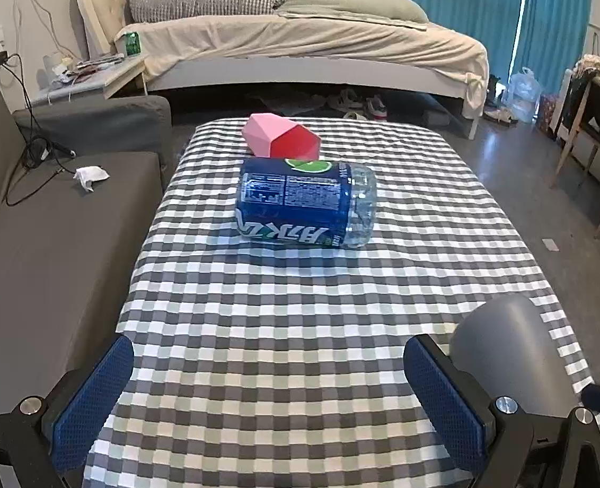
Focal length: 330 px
How far is the spot at (474, 217) beyond the table at (281, 331) as seen from the camera? Measure in centimetres. Number only. -> 11.1
Pick the farther one: the blue-labelled plastic bottle at (308, 211) or the bed at (292, 39). -> bed
How far from the camera would you say the spot at (238, 212) is? Measure in centimetres. Number only. -> 25.1
Can you estimate how far the spot at (511, 125) is from the spot at (459, 192)? Measure in centimetres. Number only. -> 250.2
